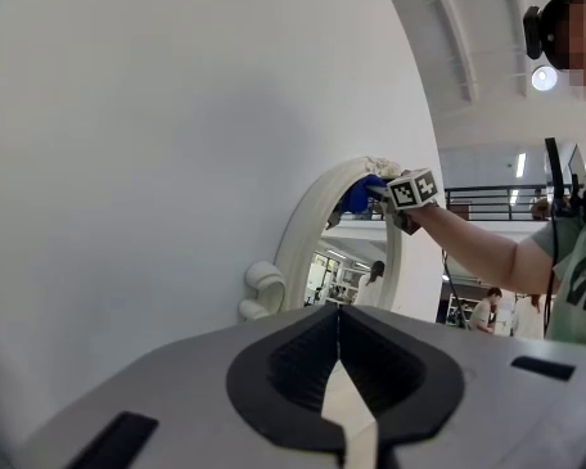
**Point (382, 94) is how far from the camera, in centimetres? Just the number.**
59.5

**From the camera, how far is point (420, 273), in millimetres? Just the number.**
981

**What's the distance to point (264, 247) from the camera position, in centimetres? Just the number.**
34.8

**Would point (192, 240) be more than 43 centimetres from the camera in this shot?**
No

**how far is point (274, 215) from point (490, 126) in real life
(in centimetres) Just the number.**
582.1

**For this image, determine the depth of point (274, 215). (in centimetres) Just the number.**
35.6

